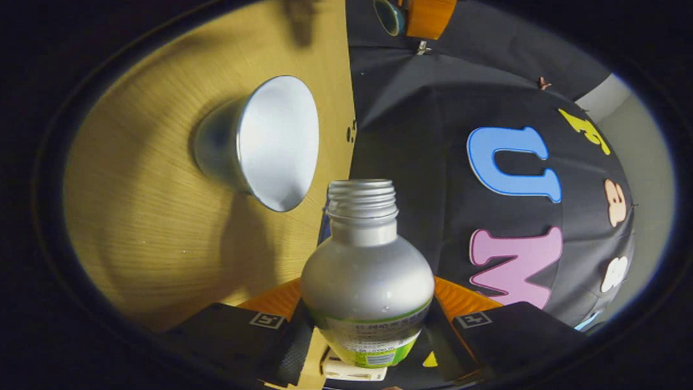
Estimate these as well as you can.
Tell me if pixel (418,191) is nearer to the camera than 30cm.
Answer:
no
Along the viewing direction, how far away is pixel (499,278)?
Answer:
37.9cm or so.
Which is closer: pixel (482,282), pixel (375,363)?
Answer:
pixel (375,363)
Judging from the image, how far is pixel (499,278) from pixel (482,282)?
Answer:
It's about 4.7cm.
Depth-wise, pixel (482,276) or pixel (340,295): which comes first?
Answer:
I'd say pixel (340,295).
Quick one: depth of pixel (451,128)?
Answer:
The camera is 61.2cm from pixel (451,128).
